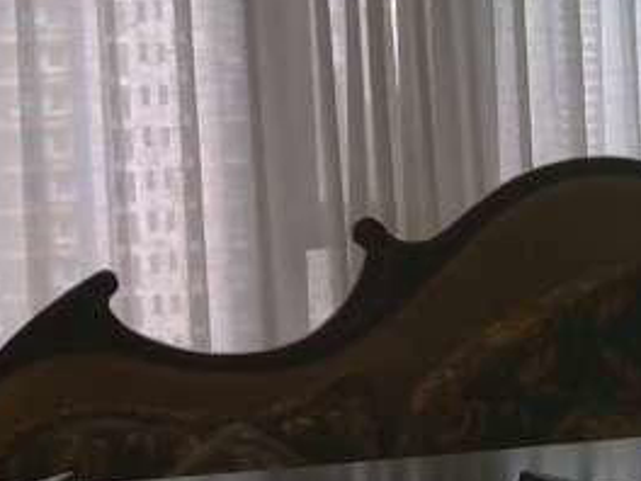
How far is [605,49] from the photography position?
9.119 feet

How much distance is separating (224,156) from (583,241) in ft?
3.156

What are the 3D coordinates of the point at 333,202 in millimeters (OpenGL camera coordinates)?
(32, 101, -2593)

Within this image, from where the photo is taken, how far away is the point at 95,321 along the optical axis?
6.197ft

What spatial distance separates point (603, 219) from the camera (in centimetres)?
206.2

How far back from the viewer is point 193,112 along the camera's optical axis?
2.505 meters

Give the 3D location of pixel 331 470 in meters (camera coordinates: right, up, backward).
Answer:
(0.007, -0.165, -0.684)

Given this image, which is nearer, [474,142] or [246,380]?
[246,380]

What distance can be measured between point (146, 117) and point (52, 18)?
1.139 ft

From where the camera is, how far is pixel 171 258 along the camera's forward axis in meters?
2.497

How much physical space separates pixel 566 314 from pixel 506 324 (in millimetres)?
114

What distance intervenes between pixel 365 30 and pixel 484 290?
93.8 cm

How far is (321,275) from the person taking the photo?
8.495ft

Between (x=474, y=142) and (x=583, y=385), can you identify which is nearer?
(x=583, y=385)

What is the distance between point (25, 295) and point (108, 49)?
0.668 meters

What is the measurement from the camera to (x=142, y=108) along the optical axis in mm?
2476

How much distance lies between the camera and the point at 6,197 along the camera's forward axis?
2.403 meters

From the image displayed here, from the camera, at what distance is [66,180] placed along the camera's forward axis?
2.435 metres

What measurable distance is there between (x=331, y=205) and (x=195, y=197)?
1.206 ft

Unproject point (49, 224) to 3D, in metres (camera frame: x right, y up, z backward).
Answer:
(-0.699, 0.042, -2.426)
